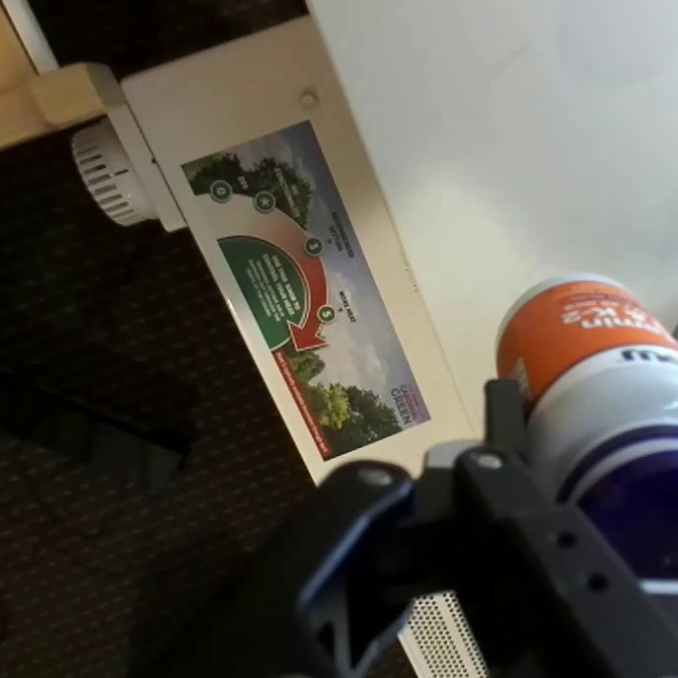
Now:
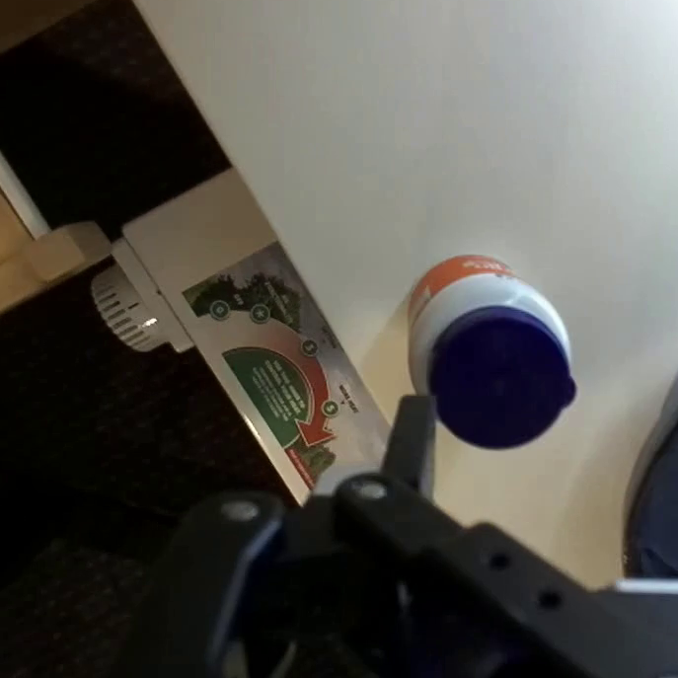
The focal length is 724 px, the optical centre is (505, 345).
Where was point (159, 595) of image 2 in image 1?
on the gripper
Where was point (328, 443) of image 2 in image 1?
[318, 350]
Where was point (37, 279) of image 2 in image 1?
[40, 120]
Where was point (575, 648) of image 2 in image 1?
on the gripper
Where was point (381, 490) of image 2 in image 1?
on the gripper
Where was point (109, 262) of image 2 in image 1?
[100, 118]
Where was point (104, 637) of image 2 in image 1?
[4, 525]
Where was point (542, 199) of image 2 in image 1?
[638, 119]
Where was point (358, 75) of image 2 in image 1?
out of view
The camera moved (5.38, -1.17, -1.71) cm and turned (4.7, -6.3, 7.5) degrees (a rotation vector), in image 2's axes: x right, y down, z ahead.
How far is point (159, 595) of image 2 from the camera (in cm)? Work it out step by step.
Same point in image 1: it moves with the camera, so can't triangulate
Depth ≈ 8.9 cm
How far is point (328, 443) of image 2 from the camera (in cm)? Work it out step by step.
Same point in image 1: (318, 350)
Lens distortion: small
Corrected for the turn = (318, 350) rotated by (-4.7, 6.3, -7.5) degrees = (406, 428)
Disparity in x = 406 - 328 = 78 px
Pixels from centre = 406 - 505 = -99 px
Depth = (focal length · move right - pixels from centre · move ahead) / disparity = (724 · 5.38 - (-99) · (-1.71)) / 78 = (3895.12 - 169.29) / 78 = 3725.83 / 78 = 47.8 cm
